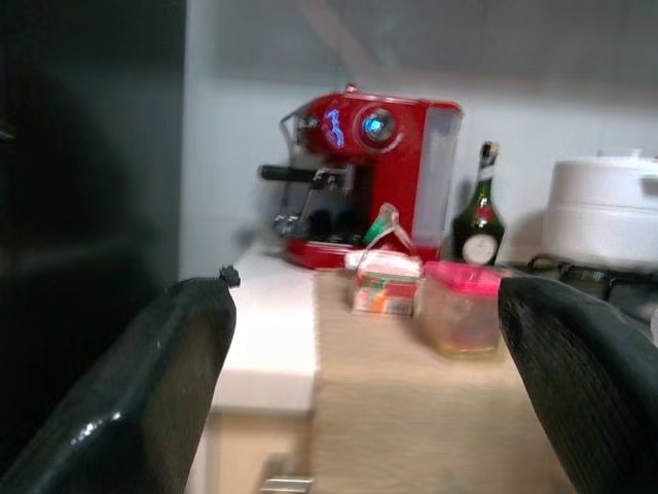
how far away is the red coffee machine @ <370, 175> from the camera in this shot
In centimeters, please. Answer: about 67.9 centimetres
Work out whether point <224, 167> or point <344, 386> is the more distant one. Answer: point <224, 167>
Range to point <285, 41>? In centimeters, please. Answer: about 83.9 centimetres
